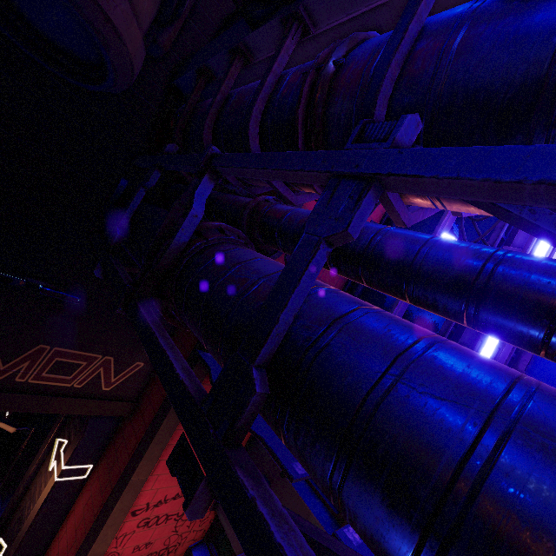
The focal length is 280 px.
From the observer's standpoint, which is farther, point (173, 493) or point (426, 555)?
point (173, 493)

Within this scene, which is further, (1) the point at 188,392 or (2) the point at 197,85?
(2) the point at 197,85

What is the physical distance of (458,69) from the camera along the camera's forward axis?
2.01 meters

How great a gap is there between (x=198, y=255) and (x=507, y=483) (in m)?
3.33

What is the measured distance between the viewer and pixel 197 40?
25.0 feet

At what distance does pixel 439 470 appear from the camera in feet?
4.08

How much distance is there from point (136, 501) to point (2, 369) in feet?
16.8

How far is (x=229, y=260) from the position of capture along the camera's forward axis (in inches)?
126

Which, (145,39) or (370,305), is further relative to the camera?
(145,39)

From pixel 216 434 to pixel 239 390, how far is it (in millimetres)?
316

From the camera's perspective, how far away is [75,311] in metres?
7.33

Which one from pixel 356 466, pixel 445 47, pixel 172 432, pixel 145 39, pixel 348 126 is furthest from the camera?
pixel 172 432

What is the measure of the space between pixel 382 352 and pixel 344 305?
0.56 m

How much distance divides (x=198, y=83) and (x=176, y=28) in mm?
2146

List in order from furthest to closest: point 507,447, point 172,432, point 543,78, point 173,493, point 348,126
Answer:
point 173,493 > point 172,432 > point 348,126 > point 543,78 > point 507,447

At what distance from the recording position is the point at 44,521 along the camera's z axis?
8.75 metres

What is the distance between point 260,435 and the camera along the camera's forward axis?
5.14 metres

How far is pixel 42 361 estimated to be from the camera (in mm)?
7141

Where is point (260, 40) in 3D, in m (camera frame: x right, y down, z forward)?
(-0.28, -3.74, 4.37)

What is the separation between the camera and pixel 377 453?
142cm

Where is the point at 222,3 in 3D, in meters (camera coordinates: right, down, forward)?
(-1.55, -7.69, 7.80)

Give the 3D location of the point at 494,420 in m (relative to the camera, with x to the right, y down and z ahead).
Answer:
(0.99, 0.65, 1.27)

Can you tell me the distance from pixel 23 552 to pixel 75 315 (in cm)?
809
